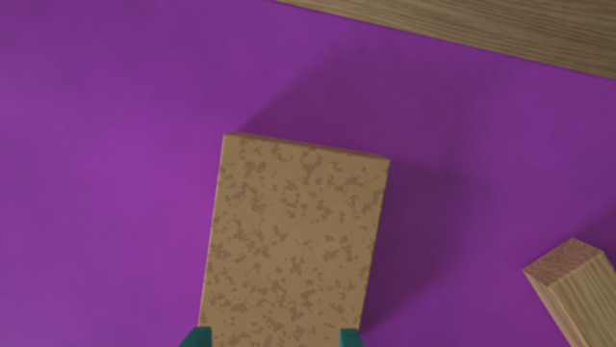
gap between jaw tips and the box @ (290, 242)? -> 7.8 centimeters
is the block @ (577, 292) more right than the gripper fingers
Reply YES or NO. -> YES
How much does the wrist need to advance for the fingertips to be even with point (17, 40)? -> 10.6 centimeters
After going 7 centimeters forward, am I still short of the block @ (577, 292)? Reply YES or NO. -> YES
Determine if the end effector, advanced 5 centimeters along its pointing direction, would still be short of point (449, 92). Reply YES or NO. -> YES
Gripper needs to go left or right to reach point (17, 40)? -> Left
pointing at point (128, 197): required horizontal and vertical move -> 9.0 centimeters to the left, 2.3 centimeters up
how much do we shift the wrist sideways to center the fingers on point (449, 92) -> 8.2 centimeters to the right
